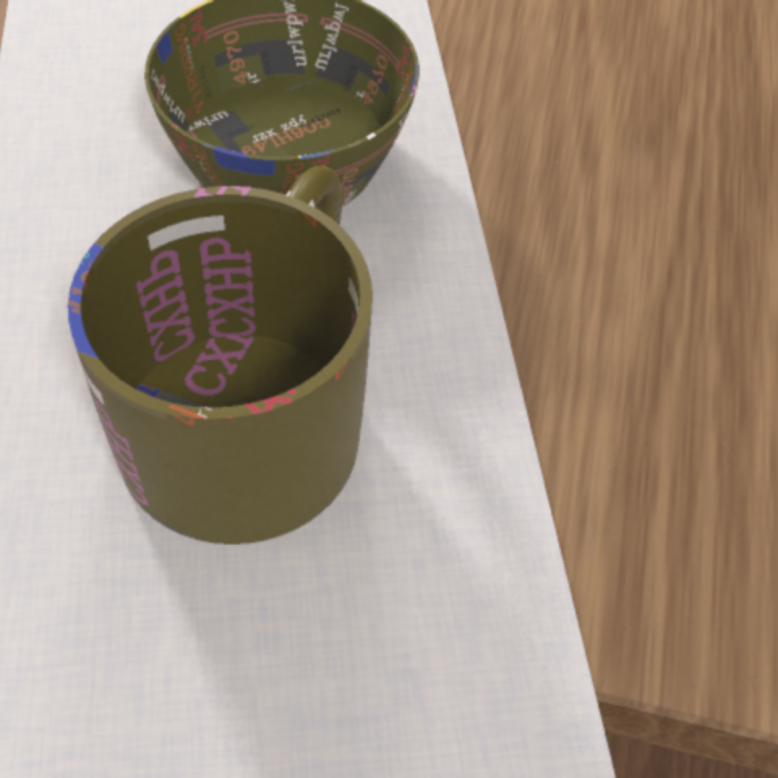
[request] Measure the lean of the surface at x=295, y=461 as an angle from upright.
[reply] around 1°
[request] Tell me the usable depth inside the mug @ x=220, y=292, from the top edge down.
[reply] around 0.068 meters
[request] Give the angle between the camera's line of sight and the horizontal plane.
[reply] around 54°
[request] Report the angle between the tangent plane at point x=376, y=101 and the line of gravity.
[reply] around 22°
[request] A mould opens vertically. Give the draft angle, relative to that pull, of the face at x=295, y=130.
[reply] around 90°
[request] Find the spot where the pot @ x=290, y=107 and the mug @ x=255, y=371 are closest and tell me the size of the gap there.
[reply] around 0.015 meters
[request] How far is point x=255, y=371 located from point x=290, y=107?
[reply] around 0.140 meters
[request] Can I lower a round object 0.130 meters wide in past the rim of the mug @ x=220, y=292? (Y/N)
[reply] N
